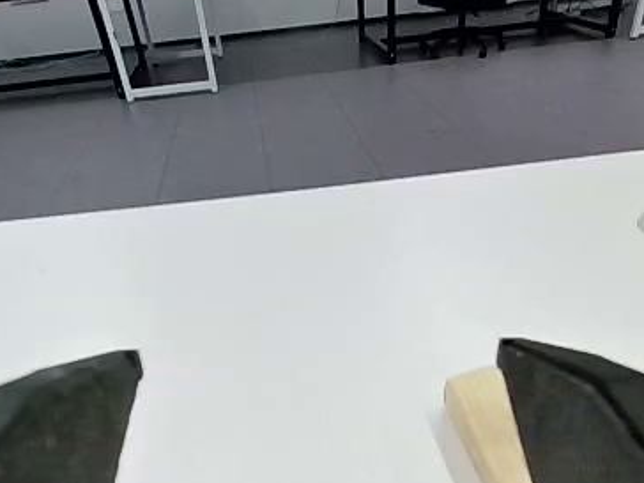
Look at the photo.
Along the camera's viewing axis, pixel (620, 457) is 0.062 m out.
The camera is separated from pixel (223, 262) by 0.381 m.
From where the picture was taken, pixel (579, 305) is about 0.314 m away.
The range from the camera to pixel (554, 480) is 0.076 m.
